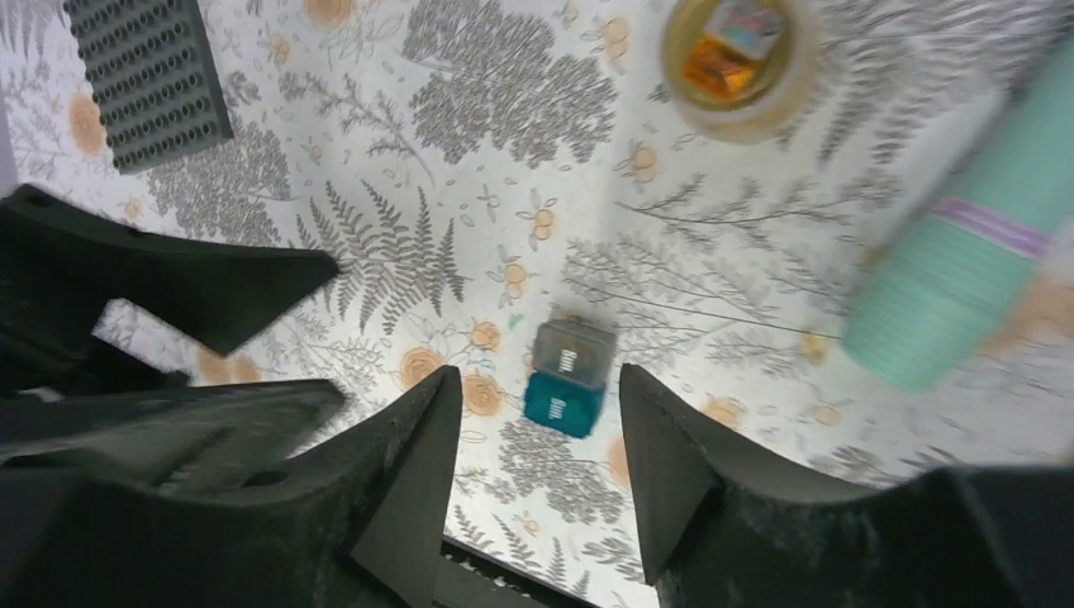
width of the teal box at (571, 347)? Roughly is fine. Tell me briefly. Probably around 4 centimeters.
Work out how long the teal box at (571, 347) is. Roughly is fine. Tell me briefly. Roughly 6 centimeters at its longest.
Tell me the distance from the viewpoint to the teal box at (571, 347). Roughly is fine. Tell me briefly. Estimated at 28 centimeters.
